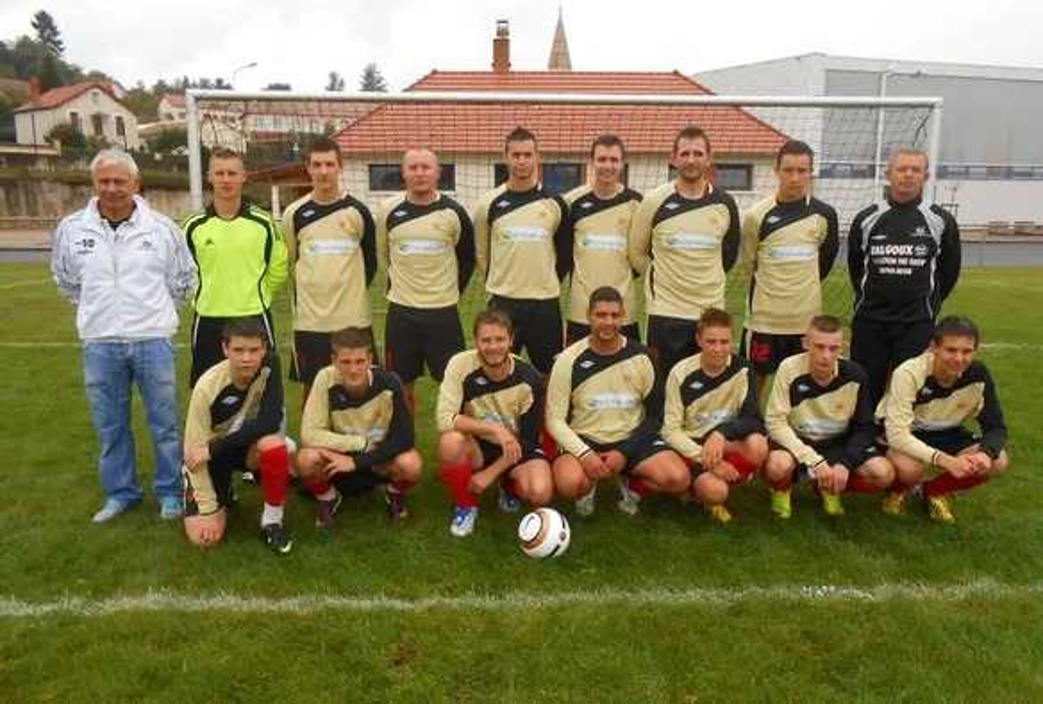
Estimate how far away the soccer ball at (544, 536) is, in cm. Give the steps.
Edge pixels: (517, 533), (571, 533)
Physical size ≈ 23.0 cm
Apparent size = 571 - 517 = 54 px
Focal length ≈ 790 px
Depth = focal length · physical size / apparent size = 790 · 23.0 / 54 = 336.5 cm
